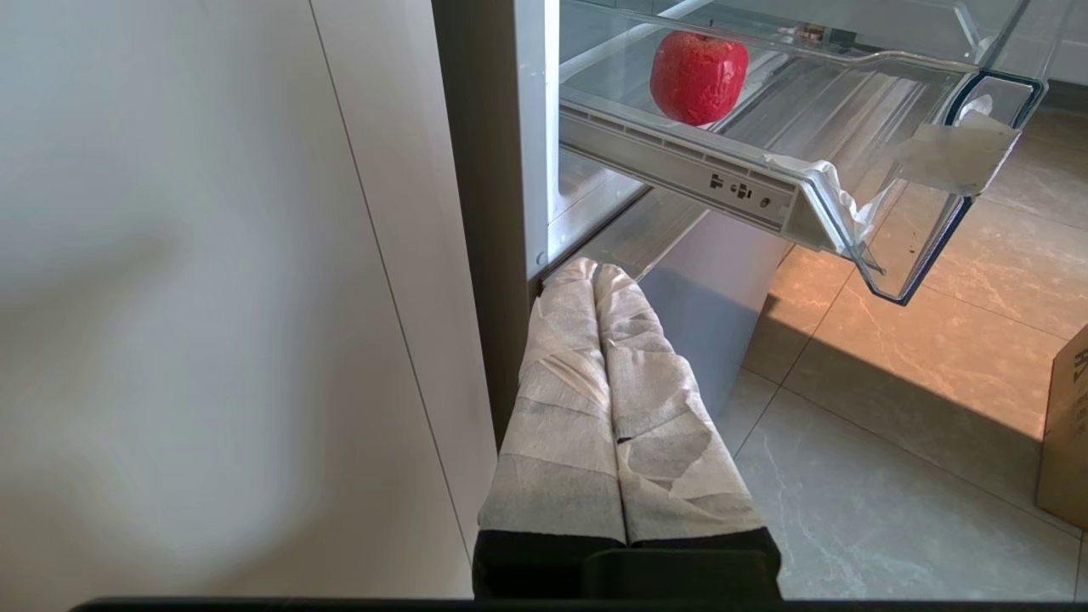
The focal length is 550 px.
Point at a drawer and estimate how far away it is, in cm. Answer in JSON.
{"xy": [926, 153], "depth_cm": 26.9}
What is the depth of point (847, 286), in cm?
151.4
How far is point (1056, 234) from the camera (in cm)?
163.3
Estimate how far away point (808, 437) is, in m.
1.208
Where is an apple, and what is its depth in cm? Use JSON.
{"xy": [699, 76], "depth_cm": 42.8}
